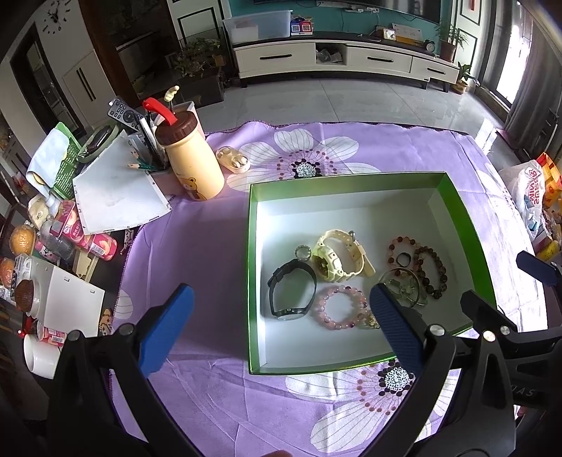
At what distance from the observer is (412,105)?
1.233 metres

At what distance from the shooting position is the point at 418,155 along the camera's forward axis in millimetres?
353

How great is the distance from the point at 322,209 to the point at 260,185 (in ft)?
0.324

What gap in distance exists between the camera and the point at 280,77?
1449 mm

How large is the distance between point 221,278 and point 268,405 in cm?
17.4

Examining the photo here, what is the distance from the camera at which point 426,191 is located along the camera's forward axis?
26.9cm

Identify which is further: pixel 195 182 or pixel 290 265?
pixel 195 182

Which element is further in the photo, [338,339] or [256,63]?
[256,63]

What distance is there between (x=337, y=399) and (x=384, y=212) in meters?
0.259

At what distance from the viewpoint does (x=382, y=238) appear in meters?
0.273

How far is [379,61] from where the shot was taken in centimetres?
123.4

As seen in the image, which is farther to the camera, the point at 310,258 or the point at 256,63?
the point at 256,63

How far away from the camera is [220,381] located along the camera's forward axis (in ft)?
0.652

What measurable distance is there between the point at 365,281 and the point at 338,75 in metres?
1.760

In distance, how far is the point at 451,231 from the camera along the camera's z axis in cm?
23.4

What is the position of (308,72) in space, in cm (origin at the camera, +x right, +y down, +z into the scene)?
(22.0, -119.7, 140.7)

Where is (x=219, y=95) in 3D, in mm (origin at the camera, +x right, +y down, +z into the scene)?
(-458, -945, 1364)
